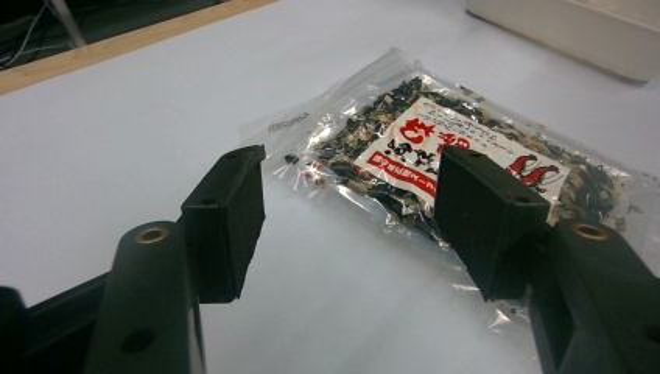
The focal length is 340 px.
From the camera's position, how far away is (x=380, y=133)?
0.813ft

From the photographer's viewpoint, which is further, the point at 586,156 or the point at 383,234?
the point at 586,156

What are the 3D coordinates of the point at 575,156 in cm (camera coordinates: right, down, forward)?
(18.3, -2.3, 25.0)

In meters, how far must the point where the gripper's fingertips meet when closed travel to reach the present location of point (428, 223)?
0.108

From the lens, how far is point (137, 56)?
0.317 metres

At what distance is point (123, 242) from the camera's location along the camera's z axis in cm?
7.2

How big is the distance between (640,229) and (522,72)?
18.7 cm

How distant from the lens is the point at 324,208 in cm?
21.7

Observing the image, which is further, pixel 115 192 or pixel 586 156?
pixel 586 156

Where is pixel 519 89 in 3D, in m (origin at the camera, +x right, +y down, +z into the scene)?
(0.179, -0.093, 0.318)

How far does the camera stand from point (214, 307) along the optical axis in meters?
0.174

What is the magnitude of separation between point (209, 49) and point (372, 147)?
20.7cm

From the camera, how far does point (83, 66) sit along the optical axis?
307 millimetres

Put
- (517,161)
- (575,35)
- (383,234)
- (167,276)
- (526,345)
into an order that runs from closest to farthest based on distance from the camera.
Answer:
(167,276)
(526,345)
(383,234)
(517,161)
(575,35)

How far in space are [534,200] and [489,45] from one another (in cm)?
35.3

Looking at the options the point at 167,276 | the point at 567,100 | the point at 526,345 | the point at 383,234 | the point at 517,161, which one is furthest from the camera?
the point at 567,100

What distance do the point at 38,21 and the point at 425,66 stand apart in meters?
1.964

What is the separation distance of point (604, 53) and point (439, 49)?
0.160 meters

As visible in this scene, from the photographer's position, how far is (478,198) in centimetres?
8.9

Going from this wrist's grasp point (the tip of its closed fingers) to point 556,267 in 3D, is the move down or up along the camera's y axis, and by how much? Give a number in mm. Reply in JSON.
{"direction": "down", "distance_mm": 21}

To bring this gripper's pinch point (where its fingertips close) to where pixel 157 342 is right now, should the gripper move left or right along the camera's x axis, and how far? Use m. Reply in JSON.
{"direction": "left", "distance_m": 0.030}

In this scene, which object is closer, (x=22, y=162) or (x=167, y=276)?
(x=167, y=276)

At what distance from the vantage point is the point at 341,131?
247mm

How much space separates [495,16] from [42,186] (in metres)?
0.459

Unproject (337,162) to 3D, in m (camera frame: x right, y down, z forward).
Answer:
(0.005, -0.017, 0.228)

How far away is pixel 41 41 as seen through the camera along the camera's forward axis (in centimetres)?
149.9

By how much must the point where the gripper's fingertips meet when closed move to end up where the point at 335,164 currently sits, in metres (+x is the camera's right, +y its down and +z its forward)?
(-0.001, -0.011, 0.120)
